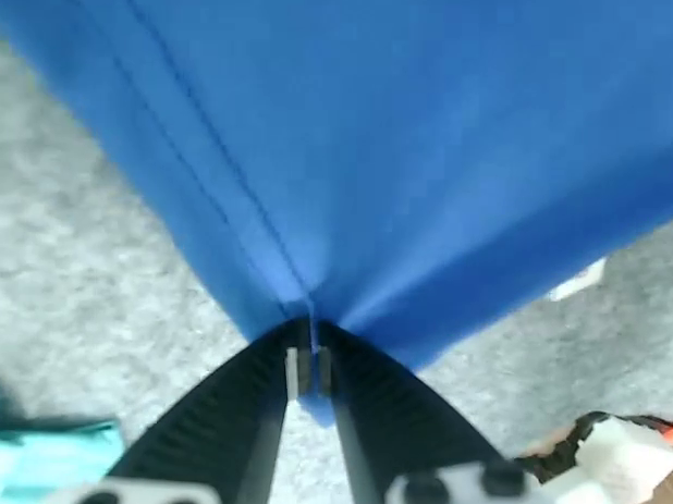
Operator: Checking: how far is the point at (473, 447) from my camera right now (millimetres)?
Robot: around 85 mm
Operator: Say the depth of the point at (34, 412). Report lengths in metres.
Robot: around 0.134 m
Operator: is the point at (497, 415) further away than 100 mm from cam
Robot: yes
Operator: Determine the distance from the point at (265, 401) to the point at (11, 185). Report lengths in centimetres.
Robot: around 6.4 cm
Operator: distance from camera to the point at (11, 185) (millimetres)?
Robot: around 94 mm
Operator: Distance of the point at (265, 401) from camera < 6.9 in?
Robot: yes
